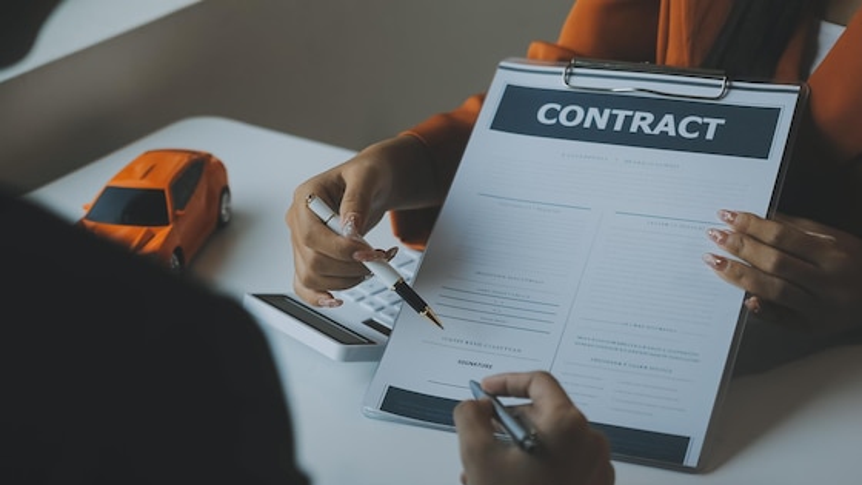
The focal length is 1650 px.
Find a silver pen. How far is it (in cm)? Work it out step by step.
Pixel: (376, 265)
Edges: (308, 197), (441, 327)
Span in the image = √((441 − 308)² + (327 − 197)²) = 186 px
True span ≈ 13.0 cm
Distance from the camera = focal length × true span / span in the image = 1650 × 13.0 / 186 = 115.3 cm
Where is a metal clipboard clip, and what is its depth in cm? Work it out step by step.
Pixel: (639, 83)
Edges: (562, 73), (728, 86)
Span in the image = √((728 − 562)² + (86 − 73)²) = 167 px
True span ≈ 12.4 cm
Distance from the camera = focal length × true span / span in the image = 1650 × 12.4 / 167 = 122.5 cm
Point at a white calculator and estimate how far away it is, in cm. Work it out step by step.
Pixel: (344, 321)
Edges: (262, 324), (400, 304)
Span in the image = √((400 − 262)² + (324 − 304)²) = 139 px
True span ≈ 10.3 cm
Distance from the camera = focal length × true span / span in the image = 1650 × 10.3 / 139 = 122.3 cm
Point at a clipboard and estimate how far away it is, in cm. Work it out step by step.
Pixel: (594, 250)
Edges: (450, 428), (721, 74)
Span in the image = √((721 − 450)² + (428 − 74)²) = 446 px
True span ≈ 31.6 cm
Distance from the camera = focal length × true span / span in the image = 1650 × 31.6 / 446 = 116.9 cm
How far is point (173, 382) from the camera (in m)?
0.74
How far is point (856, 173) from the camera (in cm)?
129.0
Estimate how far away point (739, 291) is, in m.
1.14
